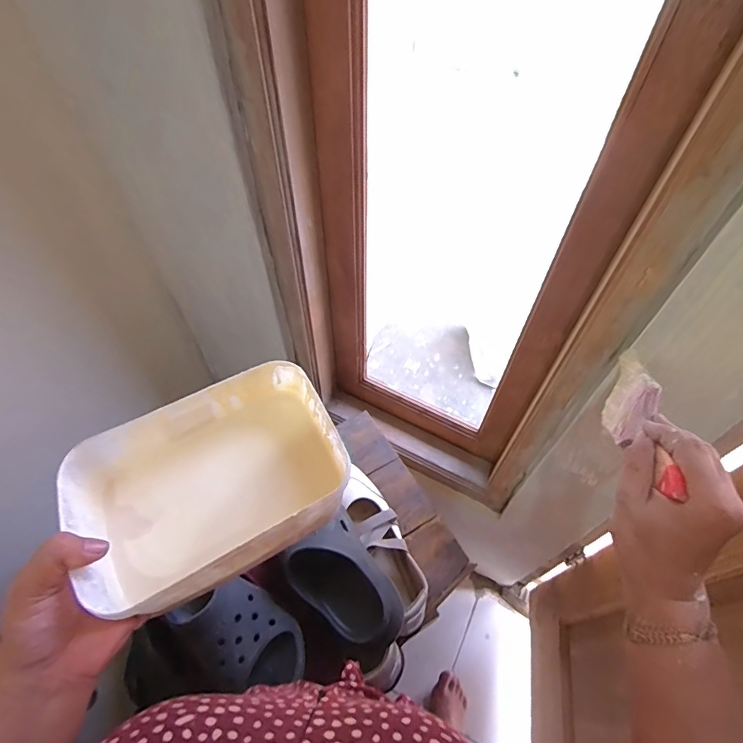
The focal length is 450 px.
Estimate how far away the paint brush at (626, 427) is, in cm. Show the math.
Opposite edges: (628, 350), (668, 499)
True size across the line of sight ≈ 13.3 cm
Size in the image = √((668 - 628)² + (499 - 350)²) = 154 px
Distance from the camera = focal length × true size / size in the image = 450 × 13.3 / 154 = 38.9 cm
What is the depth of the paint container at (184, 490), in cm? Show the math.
Opposite edges: (70, 575), (348, 453)
True size across the line of sight ≈ 24.4 cm
Size in the image = √((348 - 70)² + (575 - 453)²) = 304 px
Distance from the camera = focal length × true size / size in the image = 450 × 24.4 / 304 = 36.1 cm
